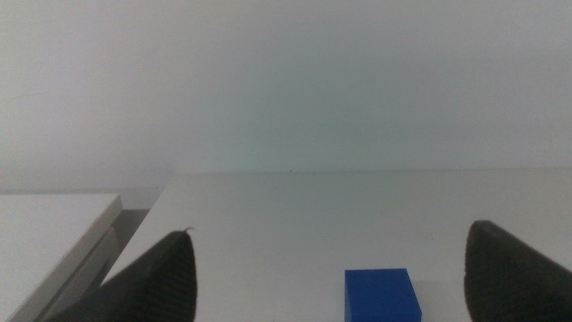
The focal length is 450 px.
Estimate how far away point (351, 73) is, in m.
0.601
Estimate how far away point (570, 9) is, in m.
0.569
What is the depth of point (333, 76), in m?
0.602
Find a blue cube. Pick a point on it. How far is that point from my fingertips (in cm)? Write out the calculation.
Where the fingertips would meet: at (330, 261), depth ≈ 11.9 cm
Blue cube: at (381, 293), depth ≈ 33.8 cm
Forward = object depth - fingertip depth = 33.8 - 11.9 = 21.9 cm
Right of the fingertips ≈ 4.6 cm
Down from the fingertips ≈ 8.2 cm
Straight-line distance = sqrt(forward^2 + right^2 + down^2) = sqrt(21.9^2 + 4.6^2 + 8.2^2) = 23.8 cm
